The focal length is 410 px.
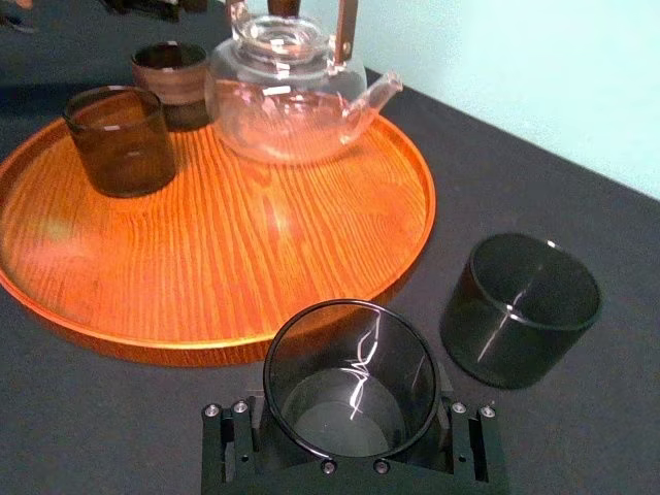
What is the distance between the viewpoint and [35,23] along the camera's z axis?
0.57 m

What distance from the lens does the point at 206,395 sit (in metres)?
0.21

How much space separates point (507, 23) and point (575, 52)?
73 millimetres

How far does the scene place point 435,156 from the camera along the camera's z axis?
39.1cm

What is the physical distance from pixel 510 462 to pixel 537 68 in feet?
1.22

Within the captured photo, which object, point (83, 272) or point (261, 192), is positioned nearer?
point (83, 272)

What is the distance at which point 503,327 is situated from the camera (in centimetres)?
19.0

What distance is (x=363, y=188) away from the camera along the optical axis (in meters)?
0.34

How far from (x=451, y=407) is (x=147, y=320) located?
0.561ft

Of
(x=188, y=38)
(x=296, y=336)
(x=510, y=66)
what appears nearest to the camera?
(x=296, y=336)

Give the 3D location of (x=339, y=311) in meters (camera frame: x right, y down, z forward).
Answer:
(0.003, 0.026, 0.183)

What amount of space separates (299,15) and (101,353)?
282mm

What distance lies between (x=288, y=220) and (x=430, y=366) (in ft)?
0.55

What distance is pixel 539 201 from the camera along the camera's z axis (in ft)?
1.14

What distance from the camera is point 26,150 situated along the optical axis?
0.32 metres

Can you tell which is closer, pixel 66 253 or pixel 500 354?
pixel 500 354

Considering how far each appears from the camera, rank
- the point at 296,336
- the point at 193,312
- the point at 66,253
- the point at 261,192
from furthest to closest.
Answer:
the point at 261,192, the point at 66,253, the point at 193,312, the point at 296,336

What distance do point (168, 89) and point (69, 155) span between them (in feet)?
0.33

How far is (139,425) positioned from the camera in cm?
19.4

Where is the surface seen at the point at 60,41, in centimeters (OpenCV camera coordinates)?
(-36.0, -28.1, 53.2)

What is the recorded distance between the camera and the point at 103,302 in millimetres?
238

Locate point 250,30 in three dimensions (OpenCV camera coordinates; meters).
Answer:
(-0.065, -0.178, 0.321)

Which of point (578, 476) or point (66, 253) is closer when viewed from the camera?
point (578, 476)
